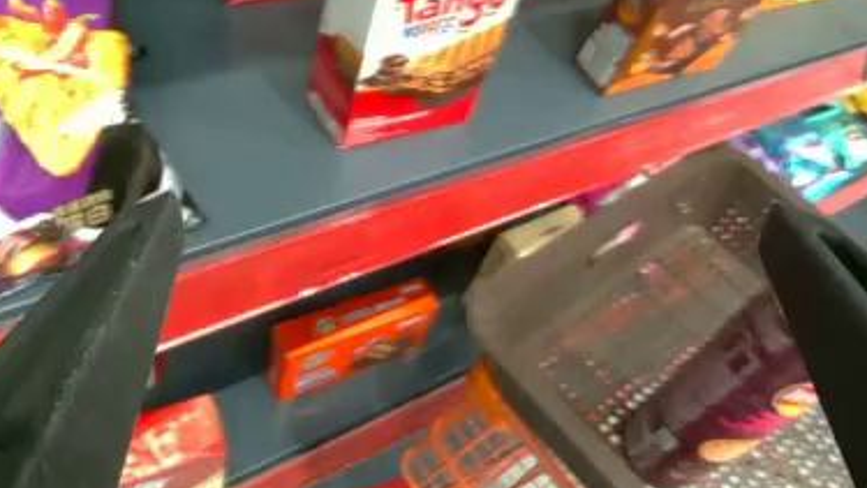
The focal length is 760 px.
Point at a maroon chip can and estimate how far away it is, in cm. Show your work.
Position in the image: (738, 392)
Opposite edges: (689, 362), (749, 450)
Size in pixels = sqrt((749 - 689)^2 + (450 - 362)^2) = 107 px
True size ≈ 5.9 cm
Depth = focal length * true size / size in pixels = 760 * 5.9 / 107 = 41.9 cm
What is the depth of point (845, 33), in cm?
67.2
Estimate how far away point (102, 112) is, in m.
0.32
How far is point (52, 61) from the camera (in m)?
0.30
